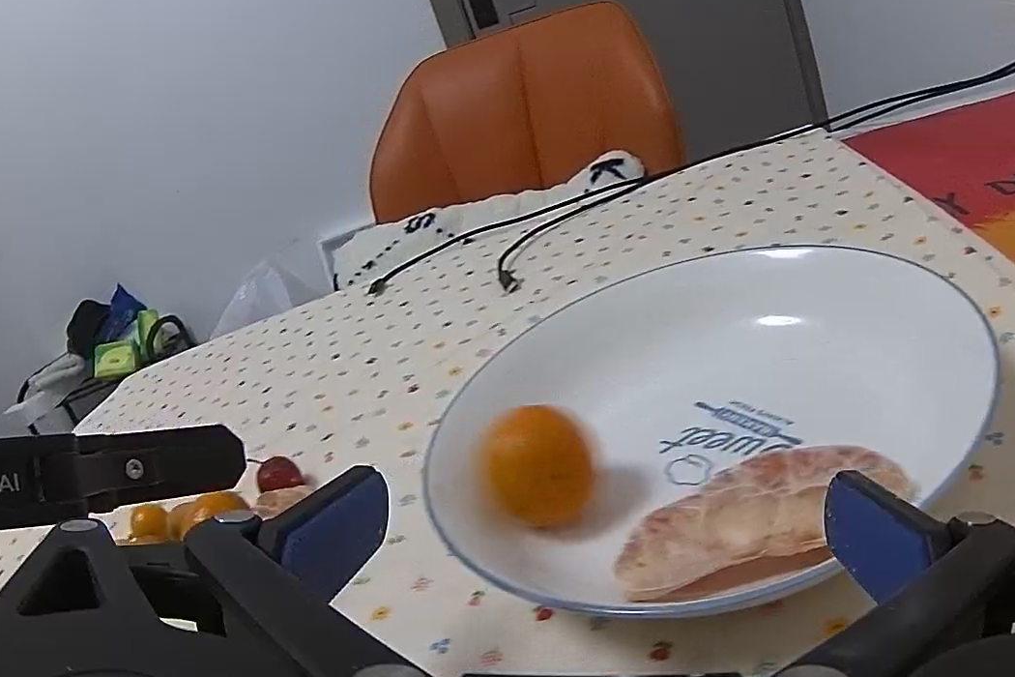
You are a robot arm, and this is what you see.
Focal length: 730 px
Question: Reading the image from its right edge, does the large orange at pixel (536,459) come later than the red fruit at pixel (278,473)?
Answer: no

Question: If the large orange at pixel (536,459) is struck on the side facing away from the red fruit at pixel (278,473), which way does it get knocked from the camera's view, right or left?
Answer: left

